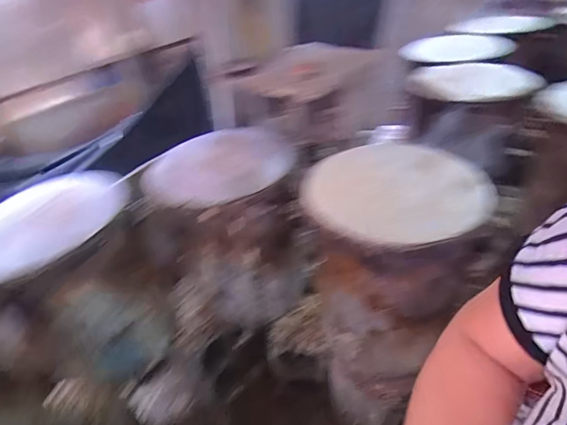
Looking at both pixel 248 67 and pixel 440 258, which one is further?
pixel 248 67

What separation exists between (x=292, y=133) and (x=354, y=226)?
64.1 cm

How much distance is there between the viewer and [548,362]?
0.918 ft

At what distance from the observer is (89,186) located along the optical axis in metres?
1.036

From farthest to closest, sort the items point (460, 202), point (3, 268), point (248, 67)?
point (248, 67)
point (3, 268)
point (460, 202)

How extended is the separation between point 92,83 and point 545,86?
1852mm

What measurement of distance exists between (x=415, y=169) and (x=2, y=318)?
1027mm

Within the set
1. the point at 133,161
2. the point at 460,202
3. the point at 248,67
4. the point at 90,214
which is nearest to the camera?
the point at 460,202

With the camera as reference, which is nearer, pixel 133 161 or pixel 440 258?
pixel 440 258

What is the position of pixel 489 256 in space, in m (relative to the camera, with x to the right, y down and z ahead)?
(0.402, 0.086, 0.723)

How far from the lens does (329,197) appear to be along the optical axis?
0.816 meters

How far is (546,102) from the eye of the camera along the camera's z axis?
116.6 centimetres

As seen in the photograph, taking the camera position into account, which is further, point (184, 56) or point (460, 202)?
point (184, 56)

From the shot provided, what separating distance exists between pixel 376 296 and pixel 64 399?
92.8cm

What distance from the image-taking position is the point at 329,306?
35.13 inches

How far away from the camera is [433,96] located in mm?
1382

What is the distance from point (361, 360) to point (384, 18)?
6.832 ft

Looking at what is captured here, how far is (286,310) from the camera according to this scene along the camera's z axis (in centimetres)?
116.7

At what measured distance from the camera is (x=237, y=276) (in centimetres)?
98.6

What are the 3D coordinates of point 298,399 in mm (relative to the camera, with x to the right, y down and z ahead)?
(47, 604, 1183)

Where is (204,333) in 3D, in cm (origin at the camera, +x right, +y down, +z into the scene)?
(-24.5, 37.9, 113.5)

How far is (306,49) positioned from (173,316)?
1.033 metres

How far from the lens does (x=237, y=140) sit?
111.8 cm
